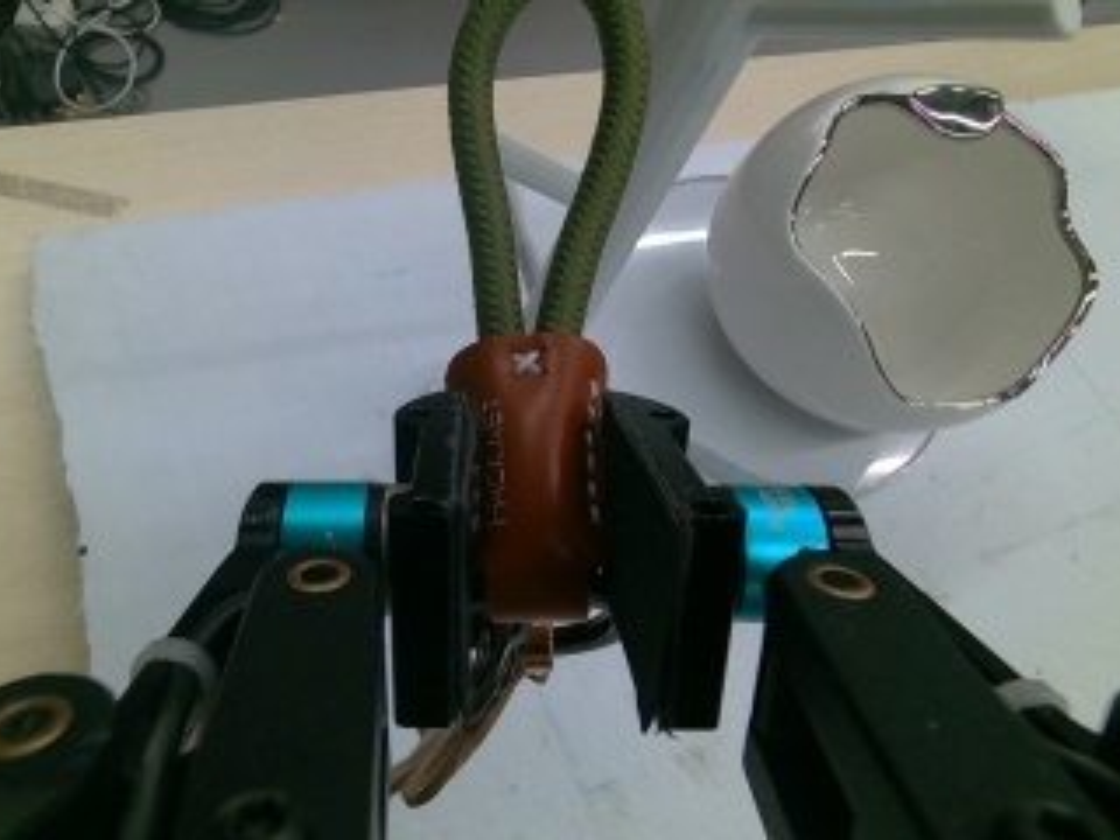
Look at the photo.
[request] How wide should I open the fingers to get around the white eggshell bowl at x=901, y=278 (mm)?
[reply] 140
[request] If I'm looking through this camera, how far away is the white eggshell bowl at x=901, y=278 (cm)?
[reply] 33.1
